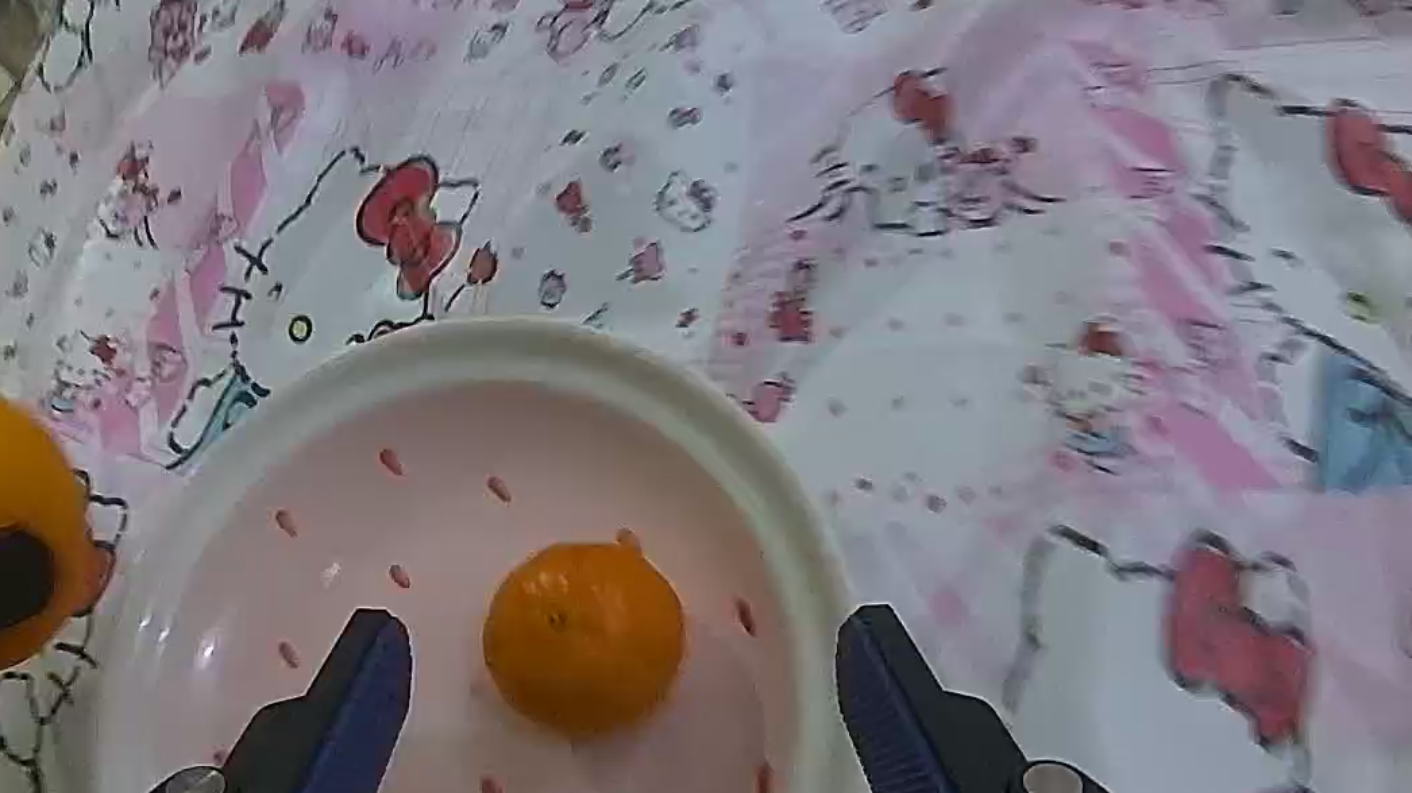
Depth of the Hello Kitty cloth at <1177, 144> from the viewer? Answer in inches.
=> Around 8 in.
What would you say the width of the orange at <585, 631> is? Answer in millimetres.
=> Probably around 42 mm.
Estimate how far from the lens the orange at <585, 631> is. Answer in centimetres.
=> I'd estimate 16 cm.
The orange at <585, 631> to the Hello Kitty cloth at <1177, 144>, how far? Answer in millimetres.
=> I'd say 209 mm.
